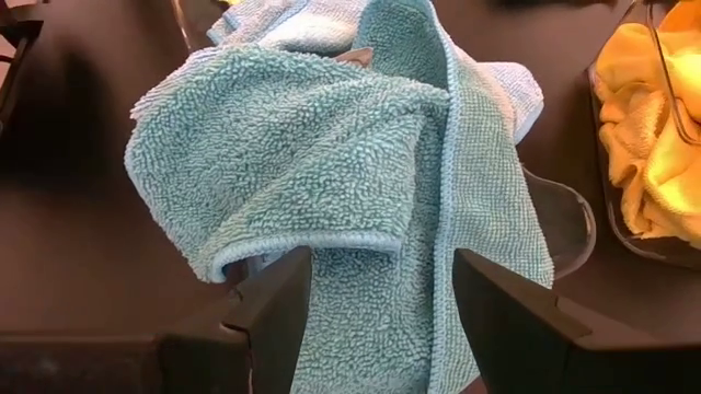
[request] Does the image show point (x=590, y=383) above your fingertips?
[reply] No.
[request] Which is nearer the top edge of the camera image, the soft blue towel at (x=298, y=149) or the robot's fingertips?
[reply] The soft blue towel at (x=298, y=149) is closer to the top edge than the robot's fingertips.
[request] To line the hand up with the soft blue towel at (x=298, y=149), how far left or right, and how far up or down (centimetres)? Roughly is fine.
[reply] Shift 3 cm to the left and 2 cm up.
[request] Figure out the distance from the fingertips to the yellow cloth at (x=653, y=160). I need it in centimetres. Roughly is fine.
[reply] The yellow cloth at (x=653, y=160) is 27 cm away.
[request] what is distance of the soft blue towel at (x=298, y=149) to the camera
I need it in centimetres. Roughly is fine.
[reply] That's 14 cm.
